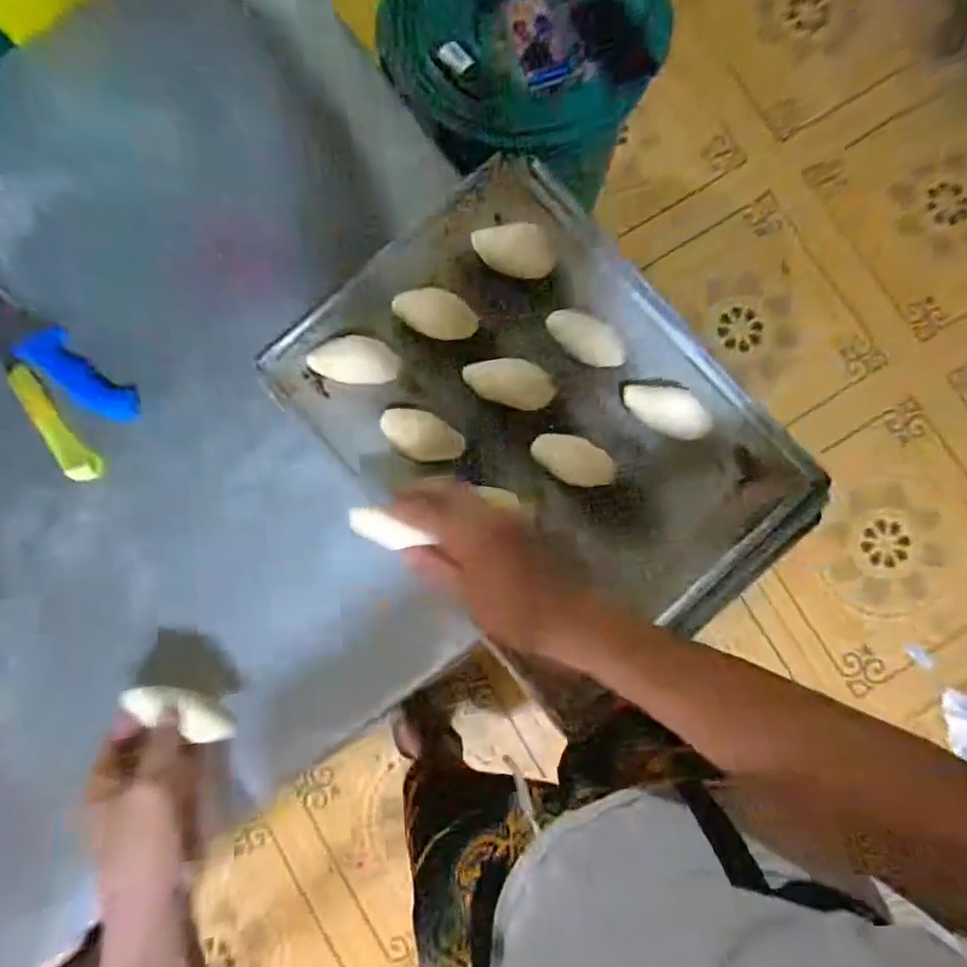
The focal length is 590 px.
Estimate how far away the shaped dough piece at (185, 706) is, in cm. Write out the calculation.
Edges: (121, 692), (235, 734)
Real size ≈ 9.8 cm
Size in the image = √((235 − 121)² + (734 − 692)²) = 121 px
Depth = focal length × real size ÷ size in the image = 590 × 9.8 ÷ 121 = 47.8 cm
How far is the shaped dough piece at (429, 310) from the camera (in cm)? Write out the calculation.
Edges: (395, 296), (478, 330)
Real size ≈ 8.6 cm
Size in the image = √((478 − 395)² + (330 − 296)²) = 90 px
Depth = focal length × real size ÷ size in the image = 590 × 8.6 ÷ 90 = 56.4 cm
